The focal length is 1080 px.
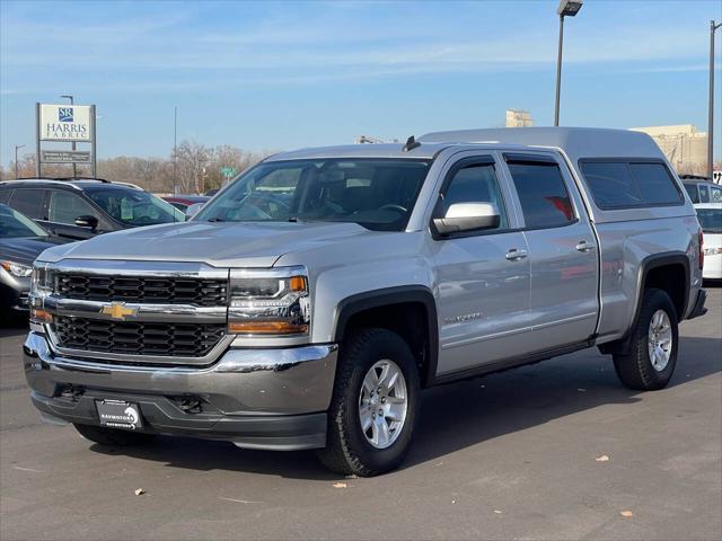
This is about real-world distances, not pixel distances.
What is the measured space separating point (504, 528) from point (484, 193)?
2.73 meters

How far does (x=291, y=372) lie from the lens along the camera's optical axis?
5.64m

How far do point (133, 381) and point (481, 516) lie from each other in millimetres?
1970

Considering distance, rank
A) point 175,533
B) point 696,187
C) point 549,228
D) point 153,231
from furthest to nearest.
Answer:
point 696,187
point 549,228
point 153,231
point 175,533

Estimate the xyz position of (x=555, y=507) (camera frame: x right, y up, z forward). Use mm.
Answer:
(1035, -1263, 5746)

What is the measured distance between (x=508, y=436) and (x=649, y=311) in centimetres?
233

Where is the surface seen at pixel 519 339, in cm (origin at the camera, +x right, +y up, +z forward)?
(110, -48, 748)

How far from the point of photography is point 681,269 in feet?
31.7

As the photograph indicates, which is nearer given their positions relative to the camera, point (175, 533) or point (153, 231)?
point (175, 533)

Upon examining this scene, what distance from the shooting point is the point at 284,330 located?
18.5 feet

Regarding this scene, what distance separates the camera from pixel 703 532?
5.41 metres

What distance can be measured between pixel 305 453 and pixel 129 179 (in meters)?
46.1

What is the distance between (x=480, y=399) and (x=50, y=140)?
31.1 m

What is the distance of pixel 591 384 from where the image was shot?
962 centimetres

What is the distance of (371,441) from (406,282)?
951mm

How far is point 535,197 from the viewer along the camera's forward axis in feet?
26.0

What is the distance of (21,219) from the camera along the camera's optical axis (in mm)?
13977

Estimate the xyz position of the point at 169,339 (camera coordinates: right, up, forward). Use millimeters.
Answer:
(-1023, -371, 5777)

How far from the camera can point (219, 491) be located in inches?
237

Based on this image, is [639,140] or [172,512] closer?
[172,512]

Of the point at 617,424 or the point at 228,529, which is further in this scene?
the point at 617,424

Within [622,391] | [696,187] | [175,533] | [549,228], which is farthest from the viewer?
[696,187]

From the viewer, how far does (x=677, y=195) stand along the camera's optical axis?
9898 millimetres
